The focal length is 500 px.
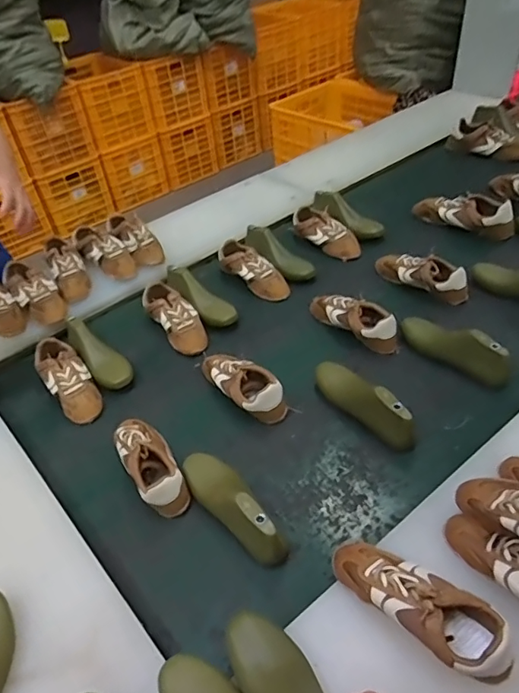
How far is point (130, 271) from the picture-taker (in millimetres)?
1212

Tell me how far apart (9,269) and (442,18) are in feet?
6.092

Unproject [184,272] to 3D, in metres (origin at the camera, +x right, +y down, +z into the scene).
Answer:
(-0.172, -0.163, 1.180)

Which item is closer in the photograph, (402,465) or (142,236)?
(402,465)

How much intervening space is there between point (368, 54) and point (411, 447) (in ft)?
6.795

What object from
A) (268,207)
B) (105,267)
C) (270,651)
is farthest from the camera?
(268,207)

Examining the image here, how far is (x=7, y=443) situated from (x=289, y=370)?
544 mm

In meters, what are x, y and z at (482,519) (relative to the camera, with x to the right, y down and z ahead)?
(0.282, 0.219, 0.607)

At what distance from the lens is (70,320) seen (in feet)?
3.542

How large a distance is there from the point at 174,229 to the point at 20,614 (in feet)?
4.399

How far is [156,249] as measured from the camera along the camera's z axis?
127.5 centimetres

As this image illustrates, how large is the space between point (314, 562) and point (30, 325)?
31.92 inches

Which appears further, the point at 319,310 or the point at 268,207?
the point at 268,207

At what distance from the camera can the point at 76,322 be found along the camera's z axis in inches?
42.20

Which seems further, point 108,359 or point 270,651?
point 108,359

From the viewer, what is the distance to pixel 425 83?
2256mm

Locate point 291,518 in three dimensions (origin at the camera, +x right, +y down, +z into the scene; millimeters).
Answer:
(50, 268, 748)

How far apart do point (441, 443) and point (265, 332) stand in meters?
0.457

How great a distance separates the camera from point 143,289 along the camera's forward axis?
3.934ft

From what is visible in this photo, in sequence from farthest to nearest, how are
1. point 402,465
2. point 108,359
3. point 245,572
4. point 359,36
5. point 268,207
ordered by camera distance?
point 359,36, point 268,207, point 108,359, point 402,465, point 245,572

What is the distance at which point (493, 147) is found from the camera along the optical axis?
1.678m

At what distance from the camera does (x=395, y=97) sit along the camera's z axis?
2318 mm

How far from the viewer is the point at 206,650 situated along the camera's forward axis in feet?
1.992
